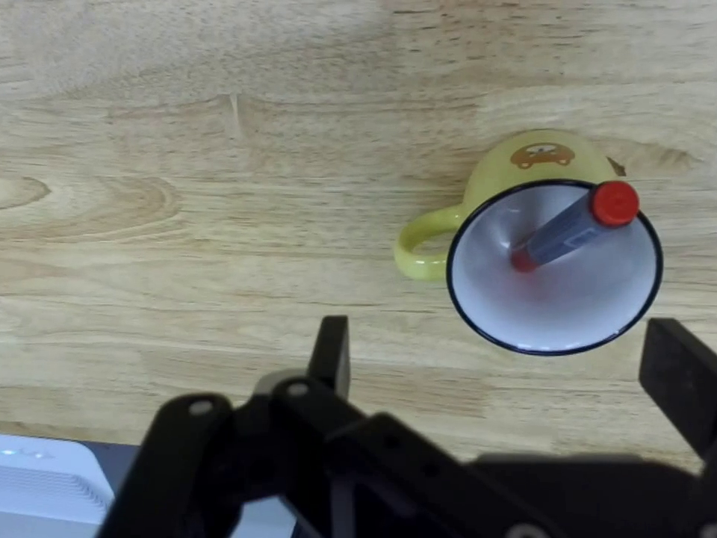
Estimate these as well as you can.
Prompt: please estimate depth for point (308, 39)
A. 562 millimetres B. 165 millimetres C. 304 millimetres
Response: C. 304 millimetres

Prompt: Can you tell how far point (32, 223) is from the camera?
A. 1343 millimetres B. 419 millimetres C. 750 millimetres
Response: B. 419 millimetres

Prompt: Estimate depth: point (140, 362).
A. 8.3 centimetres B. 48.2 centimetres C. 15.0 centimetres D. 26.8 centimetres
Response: B. 48.2 centimetres

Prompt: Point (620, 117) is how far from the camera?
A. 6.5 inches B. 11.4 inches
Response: B. 11.4 inches

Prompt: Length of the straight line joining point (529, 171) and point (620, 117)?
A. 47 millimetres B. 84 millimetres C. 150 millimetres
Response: B. 84 millimetres

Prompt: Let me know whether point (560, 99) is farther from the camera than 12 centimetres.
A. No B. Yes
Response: B. Yes

